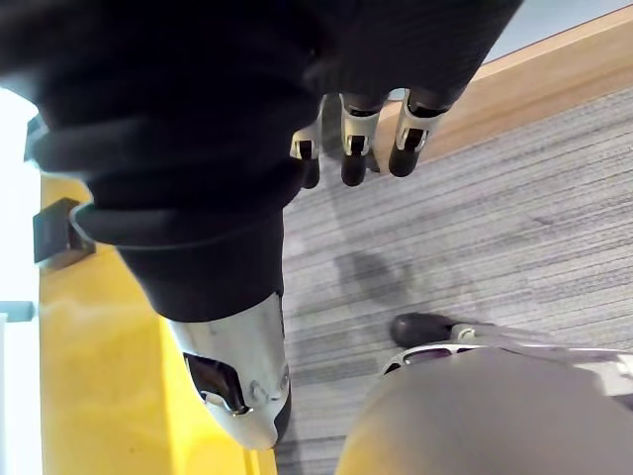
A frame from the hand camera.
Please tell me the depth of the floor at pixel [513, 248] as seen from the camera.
Roughly 21.5 inches
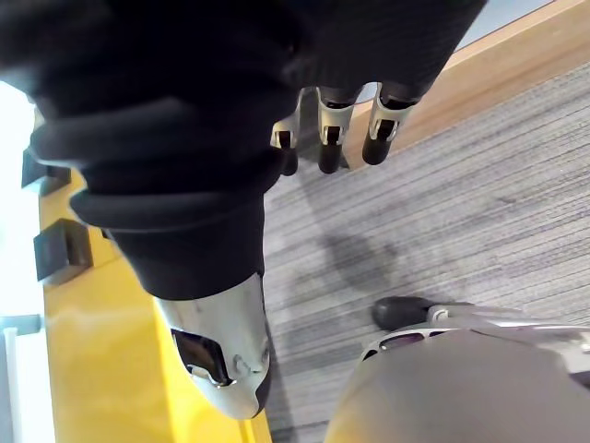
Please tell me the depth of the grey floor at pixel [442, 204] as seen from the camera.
Roughly 22.4 inches
